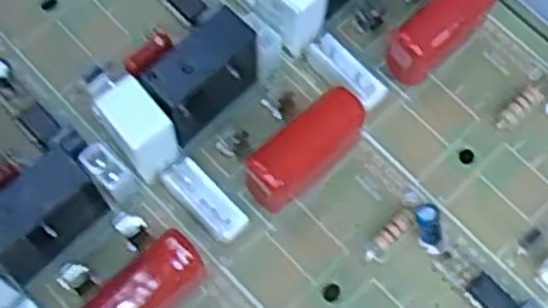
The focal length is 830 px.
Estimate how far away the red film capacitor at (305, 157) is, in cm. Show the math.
Opposite edges: (251, 194), (360, 101)
Real size ≈ 3.1 cm
Apparent size = √((360 - 251)² + (194 - 101)²) = 143 px
Distance = focal length × real size / apparent size = 830 × 3.1 / 143 = 18.0 cm
